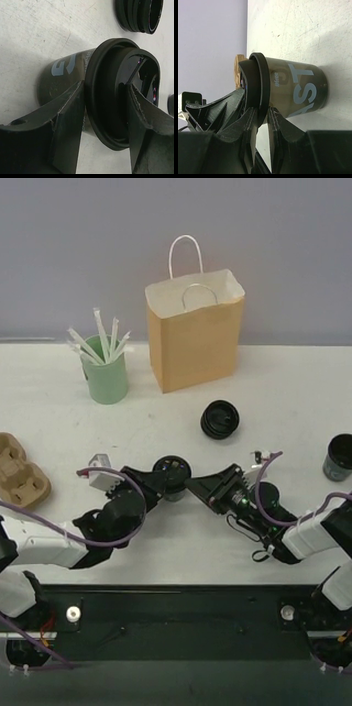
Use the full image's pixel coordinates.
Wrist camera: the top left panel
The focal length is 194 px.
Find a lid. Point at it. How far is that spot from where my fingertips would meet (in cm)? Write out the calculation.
Where the fingertips would meet: at (104, 86), depth ≈ 14.9 cm
Lid: at (107, 90), depth ≈ 13.4 cm
Ahead = object depth - fingertip depth = 13.4 - 14.9 = -1.5 cm
Right of the fingertips ≈ 0.2 cm
Down from the fingertips ≈ 0.2 cm
Total distance = sqrt(ahead^2 + right^2 + down^2) = sqrt((-1.5)^2 + 0.2^2 + 0.2^2) = 1.5 cm
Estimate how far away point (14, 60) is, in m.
0.18
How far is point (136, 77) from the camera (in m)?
0.17
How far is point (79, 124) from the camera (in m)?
0.12
